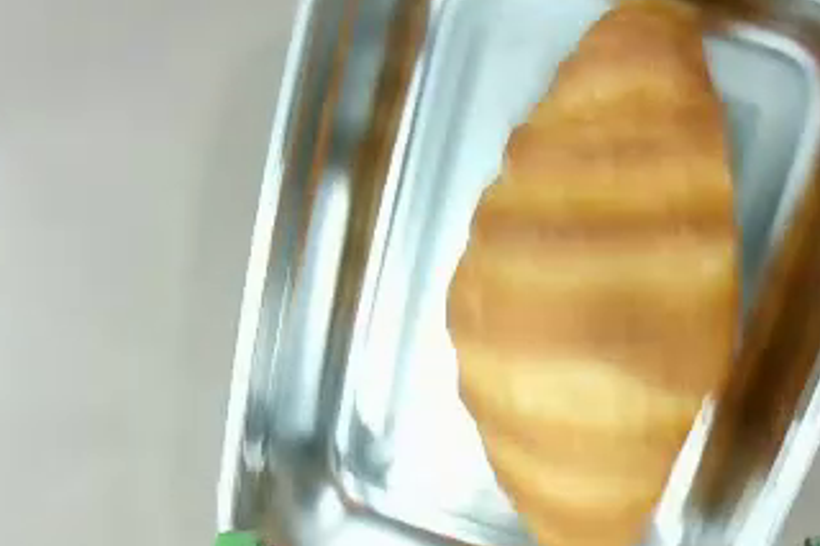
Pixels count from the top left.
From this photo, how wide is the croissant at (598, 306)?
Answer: Best guess: 6.6 cm.
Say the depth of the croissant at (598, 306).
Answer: Maybe 19.6 cm.
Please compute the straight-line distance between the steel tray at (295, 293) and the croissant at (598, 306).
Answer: Roughly 7.6 cm in a straight line.
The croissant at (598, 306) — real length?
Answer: Best guess, 11.1 cm.
